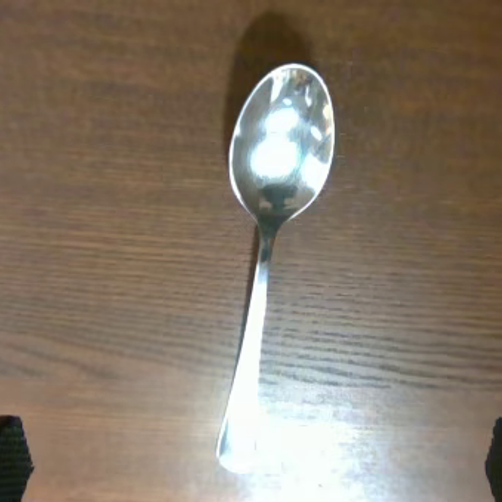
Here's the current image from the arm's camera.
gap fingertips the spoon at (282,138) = 12 centimeters
